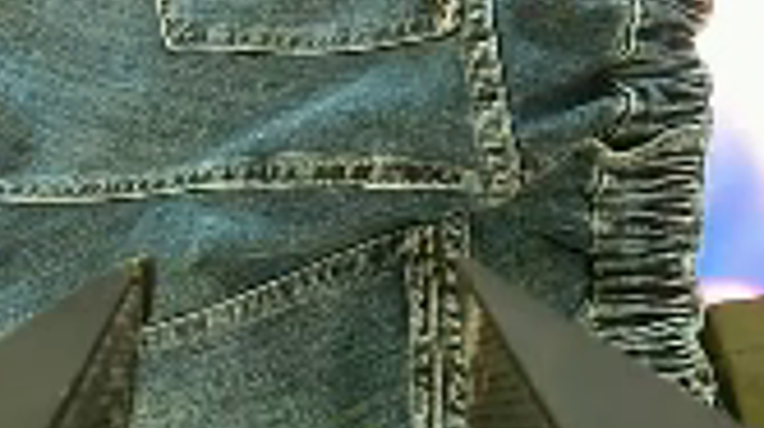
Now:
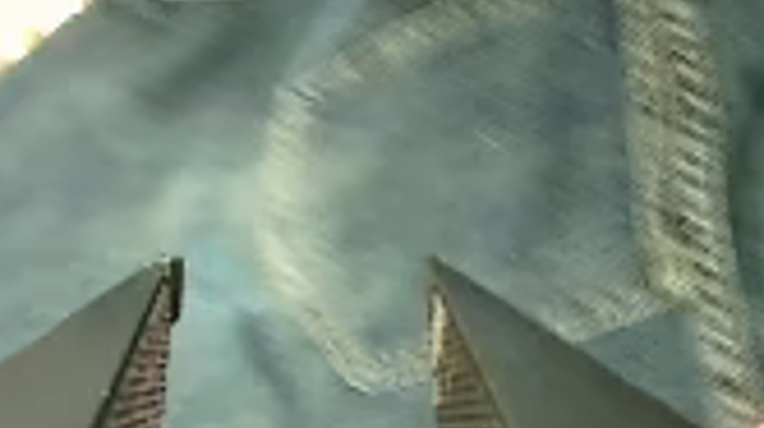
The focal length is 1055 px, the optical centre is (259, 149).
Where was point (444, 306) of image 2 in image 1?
on the gripper
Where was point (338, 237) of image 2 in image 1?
out of view
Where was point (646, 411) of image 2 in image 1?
on the gripper
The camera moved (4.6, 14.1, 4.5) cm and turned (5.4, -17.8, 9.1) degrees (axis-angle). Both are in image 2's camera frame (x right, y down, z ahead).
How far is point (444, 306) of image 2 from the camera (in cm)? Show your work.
Same point in image 1: it moves with the camera, so can't triangulate
Estimated depth ~ 14.7 cm
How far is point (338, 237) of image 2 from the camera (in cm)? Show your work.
Same point in image 1: out of view, so can't triangulate
Estimated depth ~ 39.9 cm
